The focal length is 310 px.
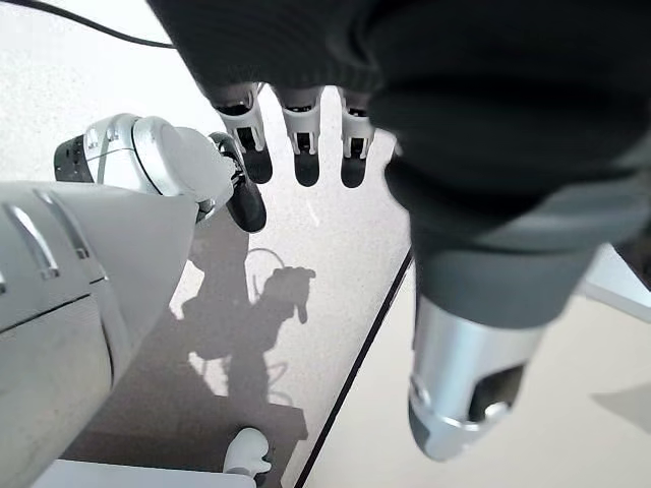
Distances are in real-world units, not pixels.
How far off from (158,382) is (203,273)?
0.934ft

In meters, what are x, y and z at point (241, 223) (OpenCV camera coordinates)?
(-0.172, -0.102, 0.697)

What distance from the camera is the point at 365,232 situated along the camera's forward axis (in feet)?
2.538

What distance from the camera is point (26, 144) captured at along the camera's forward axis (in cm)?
59.5

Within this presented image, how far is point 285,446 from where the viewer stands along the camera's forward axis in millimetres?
841

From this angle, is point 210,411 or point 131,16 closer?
point 131,16

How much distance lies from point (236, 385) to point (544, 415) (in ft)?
2.085

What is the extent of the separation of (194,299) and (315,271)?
29.1 centimetres

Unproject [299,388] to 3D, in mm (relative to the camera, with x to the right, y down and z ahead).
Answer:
(-51, 312, 819)

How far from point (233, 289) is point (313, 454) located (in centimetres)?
50.6

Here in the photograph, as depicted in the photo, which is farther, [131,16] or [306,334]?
[306,334]

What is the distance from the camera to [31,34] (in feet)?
1.809

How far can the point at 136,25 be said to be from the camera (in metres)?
0.580

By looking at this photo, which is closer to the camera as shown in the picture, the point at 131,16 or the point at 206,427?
the point at 131,16

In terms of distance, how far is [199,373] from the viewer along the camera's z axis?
0.769m

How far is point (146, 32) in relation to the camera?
0.585 m

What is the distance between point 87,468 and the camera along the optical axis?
0.619 m

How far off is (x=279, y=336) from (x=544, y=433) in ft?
1.791

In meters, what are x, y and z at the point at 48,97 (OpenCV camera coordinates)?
(-0.493, -0.314, 0.582)

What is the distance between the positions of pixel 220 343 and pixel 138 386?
0.683 ft

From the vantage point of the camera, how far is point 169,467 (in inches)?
31.58
